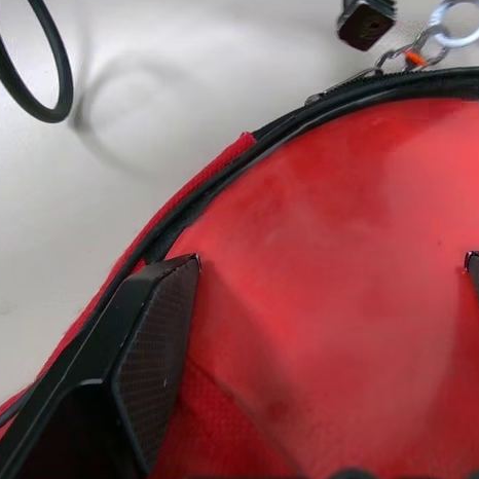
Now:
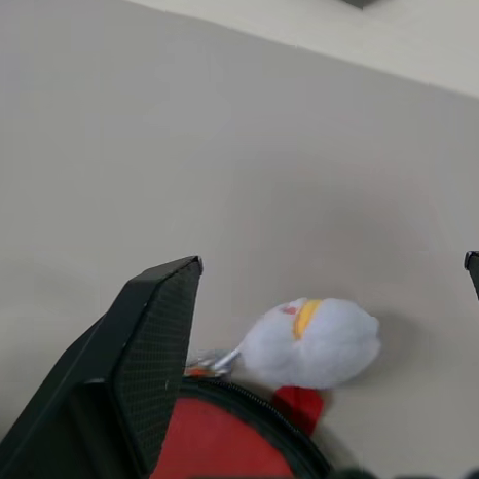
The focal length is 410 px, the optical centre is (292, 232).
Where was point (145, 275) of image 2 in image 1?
on the gripper
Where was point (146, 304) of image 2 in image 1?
on the gripper
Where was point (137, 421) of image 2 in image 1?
on the gripper
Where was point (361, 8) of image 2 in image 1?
out of view
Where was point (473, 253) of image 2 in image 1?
on the gripper
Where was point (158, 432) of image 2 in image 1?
on the gripper
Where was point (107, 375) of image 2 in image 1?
on the gripper
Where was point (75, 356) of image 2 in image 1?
on the gripper
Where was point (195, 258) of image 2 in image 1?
on the gripper
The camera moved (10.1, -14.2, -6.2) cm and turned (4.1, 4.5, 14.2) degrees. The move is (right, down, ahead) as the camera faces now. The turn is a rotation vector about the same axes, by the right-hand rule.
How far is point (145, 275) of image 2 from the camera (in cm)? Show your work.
Match in image 1: it moves with the camera, so can't triangulate
Depth ≈ 8.4 cm
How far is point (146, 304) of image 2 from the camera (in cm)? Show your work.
Match in image 1: it moves with the camera, so can't triangulate
Depth ≈ 7.2 cm
